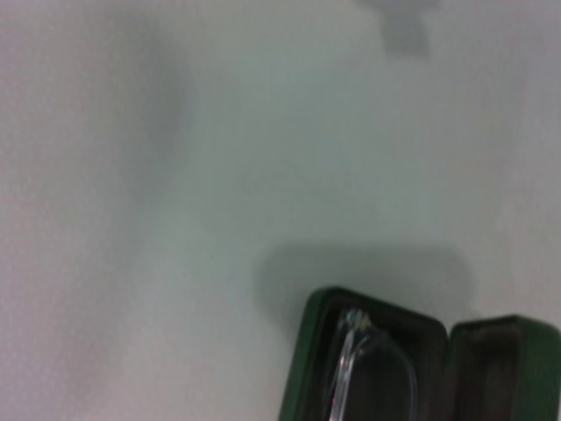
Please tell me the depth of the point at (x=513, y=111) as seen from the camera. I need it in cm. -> 29.6 centimetres
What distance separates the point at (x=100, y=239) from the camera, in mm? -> 222 millimetres
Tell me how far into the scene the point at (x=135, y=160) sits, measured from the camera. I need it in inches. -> 9.1 inches
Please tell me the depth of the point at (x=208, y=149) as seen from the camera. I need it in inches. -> 9.5 inches
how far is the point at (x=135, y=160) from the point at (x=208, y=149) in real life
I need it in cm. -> 3.2 centimetres
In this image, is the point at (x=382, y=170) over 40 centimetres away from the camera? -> no
